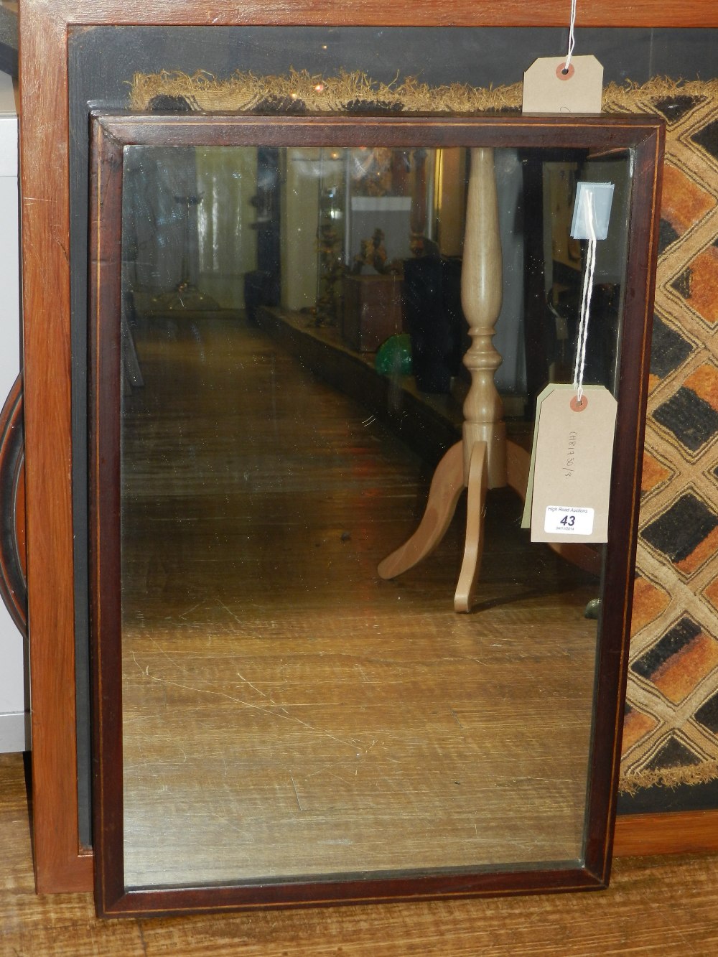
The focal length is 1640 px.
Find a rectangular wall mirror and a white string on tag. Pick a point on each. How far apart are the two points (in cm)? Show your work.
Rectangular wall mirror: at (320, 499), depth ≈ 126.9 cm
White string on tag: at (585, 299), depth ≈ 124.6 cm
Offset across the image ≈ 25.3 cm
Depth offset = 126.9 - 124.6 = 2.3 cm
Distance = √(offset across the image² + depth offset²) = √(25.3² + 2.3²) = 25.4 cm
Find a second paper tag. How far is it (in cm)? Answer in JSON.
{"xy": [574, 466], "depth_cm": 126.0}
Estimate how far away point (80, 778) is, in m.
1.308
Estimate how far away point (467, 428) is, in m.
1.281
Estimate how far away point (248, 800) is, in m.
1.316
